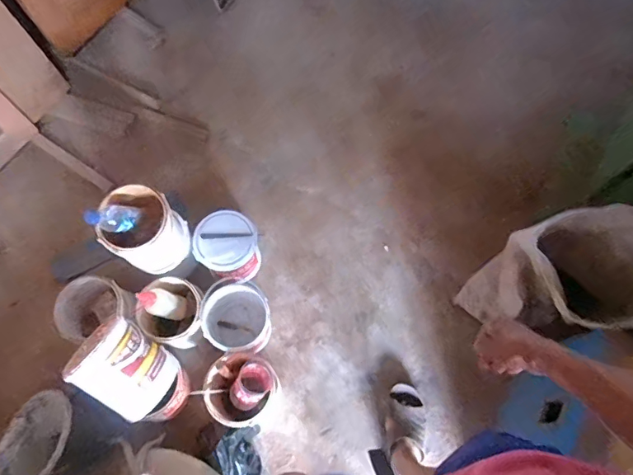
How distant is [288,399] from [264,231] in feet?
1.695

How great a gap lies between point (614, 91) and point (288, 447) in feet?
4.601

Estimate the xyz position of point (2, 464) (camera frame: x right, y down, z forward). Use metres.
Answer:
(-0.797, 0.576, 1.180)

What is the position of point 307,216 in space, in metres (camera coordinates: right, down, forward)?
(-0.031, -0.068, 1.511)

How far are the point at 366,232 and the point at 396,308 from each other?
25.9cm

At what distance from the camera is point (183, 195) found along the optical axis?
159.3cm

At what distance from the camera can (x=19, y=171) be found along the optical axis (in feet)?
4.983

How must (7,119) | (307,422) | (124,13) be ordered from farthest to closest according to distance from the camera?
(124,13) → (7,119) → (307,422)

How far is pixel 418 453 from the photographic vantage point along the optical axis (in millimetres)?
1233

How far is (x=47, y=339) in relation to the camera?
1.488 metres

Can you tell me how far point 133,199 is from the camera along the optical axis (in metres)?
1.150

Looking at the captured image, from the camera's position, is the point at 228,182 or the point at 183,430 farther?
the point at 228,182

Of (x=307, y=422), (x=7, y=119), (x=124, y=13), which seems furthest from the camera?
(x=124, y=13)

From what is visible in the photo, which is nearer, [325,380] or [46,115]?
[325,380]

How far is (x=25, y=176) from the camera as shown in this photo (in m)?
1.524

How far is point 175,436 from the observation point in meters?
1.349

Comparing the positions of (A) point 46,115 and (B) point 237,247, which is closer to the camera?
(B) point 237,247

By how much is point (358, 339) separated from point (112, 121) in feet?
3.643

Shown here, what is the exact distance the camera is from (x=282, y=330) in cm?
140.8

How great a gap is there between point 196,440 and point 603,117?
5.127ft

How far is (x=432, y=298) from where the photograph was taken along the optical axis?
1.450 m

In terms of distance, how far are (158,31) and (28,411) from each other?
129.7 cm

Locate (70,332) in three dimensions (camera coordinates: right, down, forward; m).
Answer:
(-0.651, 0.252, 1.232)
